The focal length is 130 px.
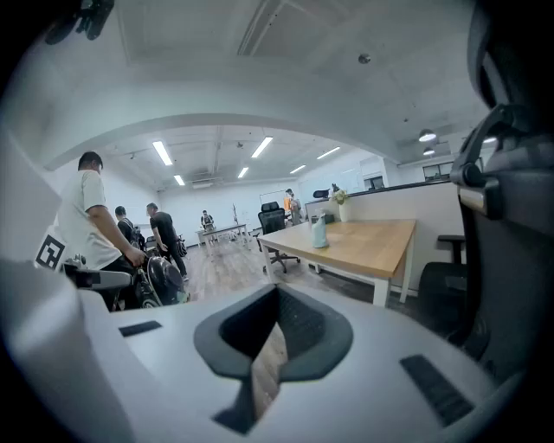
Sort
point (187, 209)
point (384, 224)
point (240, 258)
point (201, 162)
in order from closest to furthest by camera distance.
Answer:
point (384, 224), point (240, 258), point (201, 162), point (187, 209)

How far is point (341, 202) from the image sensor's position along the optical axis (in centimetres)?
119.4

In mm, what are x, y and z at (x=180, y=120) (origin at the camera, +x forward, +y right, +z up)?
(1024, -1030, 1030)

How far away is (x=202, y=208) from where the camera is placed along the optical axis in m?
5.562

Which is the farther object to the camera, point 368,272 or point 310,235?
point 310,235

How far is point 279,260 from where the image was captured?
7.057ft

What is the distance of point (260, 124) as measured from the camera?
1.533 metres

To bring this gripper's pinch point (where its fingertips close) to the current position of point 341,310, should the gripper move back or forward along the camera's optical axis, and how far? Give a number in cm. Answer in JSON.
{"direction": "back", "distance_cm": 4.8}

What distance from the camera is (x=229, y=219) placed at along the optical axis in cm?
589.4

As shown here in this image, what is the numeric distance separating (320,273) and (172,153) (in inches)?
195.03

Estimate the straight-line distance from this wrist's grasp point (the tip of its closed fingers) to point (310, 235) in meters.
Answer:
0.962

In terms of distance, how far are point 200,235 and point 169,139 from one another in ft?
13.723

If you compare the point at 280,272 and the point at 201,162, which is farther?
the point at 201,162

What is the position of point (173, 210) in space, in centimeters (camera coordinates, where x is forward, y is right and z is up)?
(510.8, -473.1, 26.0)

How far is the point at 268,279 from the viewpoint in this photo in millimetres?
1886

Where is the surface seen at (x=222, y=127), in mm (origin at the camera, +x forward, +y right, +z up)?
(2867, -1409, 2308)

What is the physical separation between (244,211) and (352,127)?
5144mm

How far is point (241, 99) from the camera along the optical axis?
1.229 metres

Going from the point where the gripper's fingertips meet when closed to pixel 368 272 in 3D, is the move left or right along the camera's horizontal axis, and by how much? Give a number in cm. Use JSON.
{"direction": "right", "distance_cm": 34.4}

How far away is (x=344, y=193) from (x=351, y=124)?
2.411m

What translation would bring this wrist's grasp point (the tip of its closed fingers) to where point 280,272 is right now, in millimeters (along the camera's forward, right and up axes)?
(1939, 68, -865)

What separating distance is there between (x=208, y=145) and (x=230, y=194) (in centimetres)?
267.6

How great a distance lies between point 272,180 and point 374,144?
4.397 meters

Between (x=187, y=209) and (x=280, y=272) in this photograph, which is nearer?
(x=280, y=272)

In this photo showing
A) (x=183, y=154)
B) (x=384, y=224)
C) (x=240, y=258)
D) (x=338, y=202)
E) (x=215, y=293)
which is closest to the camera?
(x=384, y=224)

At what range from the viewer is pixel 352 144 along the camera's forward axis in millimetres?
2651

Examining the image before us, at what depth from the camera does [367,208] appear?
1052 mm
